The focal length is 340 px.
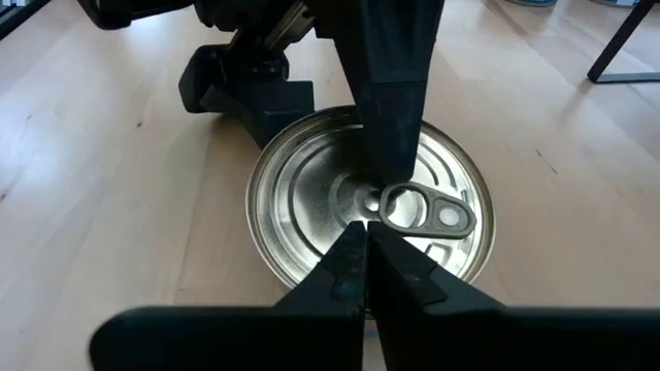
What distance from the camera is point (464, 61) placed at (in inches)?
9.04

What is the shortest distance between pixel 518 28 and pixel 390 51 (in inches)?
8.94

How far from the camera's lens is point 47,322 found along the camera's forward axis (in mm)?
108

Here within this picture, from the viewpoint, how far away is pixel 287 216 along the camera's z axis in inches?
4.46

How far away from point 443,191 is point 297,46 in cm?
15.5

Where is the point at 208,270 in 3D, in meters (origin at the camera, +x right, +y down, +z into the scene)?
(-0.044, 0.031, 0.122)

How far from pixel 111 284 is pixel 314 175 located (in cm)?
8.1

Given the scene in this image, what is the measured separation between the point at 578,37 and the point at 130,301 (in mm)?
345

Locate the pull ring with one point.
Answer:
(425, 210)

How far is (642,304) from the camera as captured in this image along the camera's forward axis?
125mm

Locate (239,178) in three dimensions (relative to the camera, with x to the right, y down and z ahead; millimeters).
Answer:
(-40, -3, 151)

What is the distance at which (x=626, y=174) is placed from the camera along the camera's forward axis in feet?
0.553

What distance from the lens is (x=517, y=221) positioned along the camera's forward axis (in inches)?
5.74

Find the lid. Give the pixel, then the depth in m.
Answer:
[310,196], 0.118 m

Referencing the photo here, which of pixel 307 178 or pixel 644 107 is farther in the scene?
pixel 644 107

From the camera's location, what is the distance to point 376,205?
120 millimetres

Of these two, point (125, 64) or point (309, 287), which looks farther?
point (125, 64)

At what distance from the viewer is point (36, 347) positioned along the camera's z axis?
10.3 cm

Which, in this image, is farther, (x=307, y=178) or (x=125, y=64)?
(x=125, y=64)
